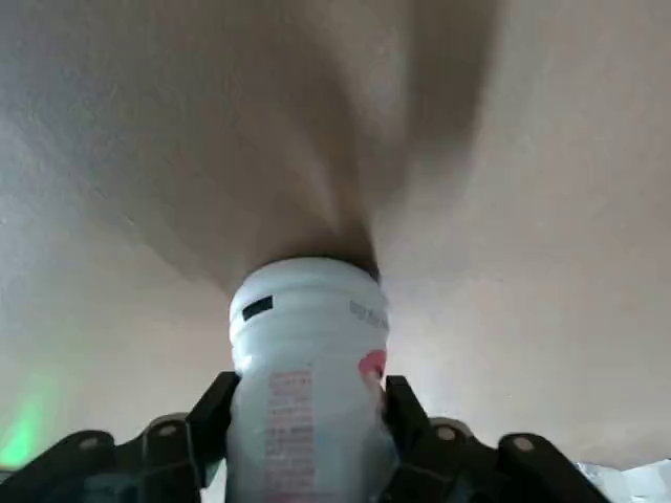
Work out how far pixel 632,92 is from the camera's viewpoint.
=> 4 inches.
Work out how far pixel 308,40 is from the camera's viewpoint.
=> 3 inches.
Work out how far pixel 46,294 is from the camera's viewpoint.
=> 6 inches.
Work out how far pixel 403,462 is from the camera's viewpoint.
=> 3 inches.
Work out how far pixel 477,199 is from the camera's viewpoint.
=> 5 inches.
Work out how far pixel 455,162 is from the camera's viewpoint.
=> 4 inches.
